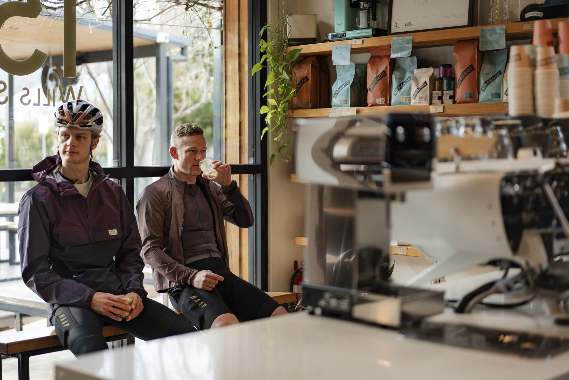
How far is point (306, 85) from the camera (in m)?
3.516
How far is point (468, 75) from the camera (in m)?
2.961
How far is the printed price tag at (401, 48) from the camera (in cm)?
310.9
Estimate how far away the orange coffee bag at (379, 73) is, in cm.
325.8
